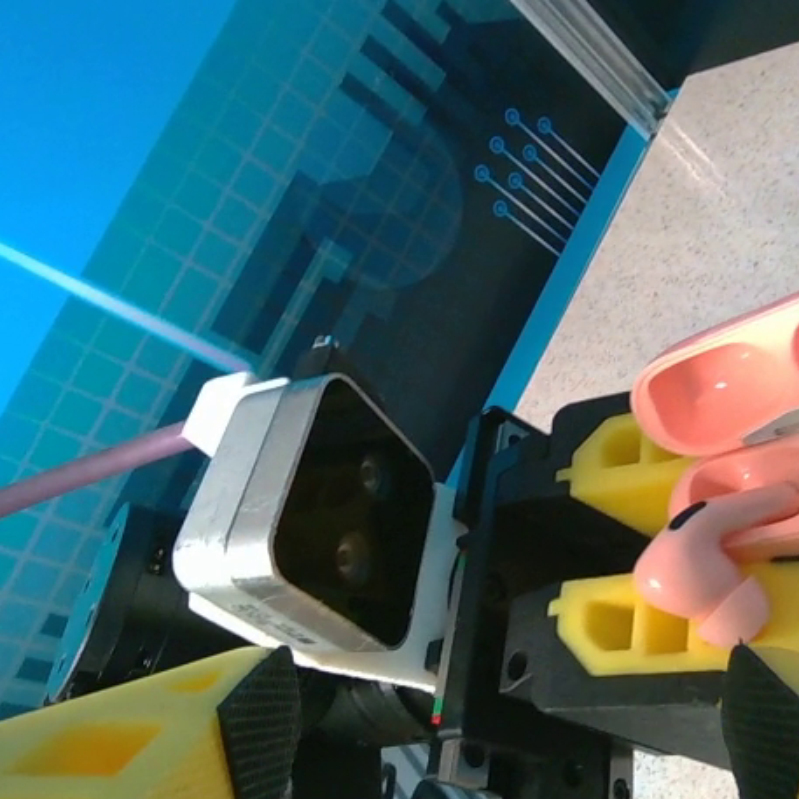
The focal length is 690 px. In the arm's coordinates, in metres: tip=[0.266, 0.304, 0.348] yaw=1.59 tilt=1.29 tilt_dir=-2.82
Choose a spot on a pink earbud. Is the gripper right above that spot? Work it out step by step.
Pink earbud: pixel (684, 576)
Going straight down, the gripper lands at: (678, 738)
Offset right in the picture ≈ 0.014 m
Offset up in the picture ≈ 0.020 m
Picture right, in the arm's axes = (cos(yaw), sin(yaw)) = (cos(1.59), sin(1.59)) = (-0.019, 1.000)
Picture up, in the arm's axes = (-sin(yaw), cos(yaw)) = (-1.000, -0.019)
Move = offset right × picture right + offset up × picture up = 0.014 × (-0.019, 1.000) + 0.020 × (-1.000, -0.019) = (-0.020, 0.014) m
New position = tip + move = (0.266, 0.304) + (-0.020, 0.014) = (0.246, 0.318) m
Length of the move = √((-0.020)² + 0.014²) = 0.024 m
Lined up (within 0.02 m)? 0.024 ≥ 0.02, so no
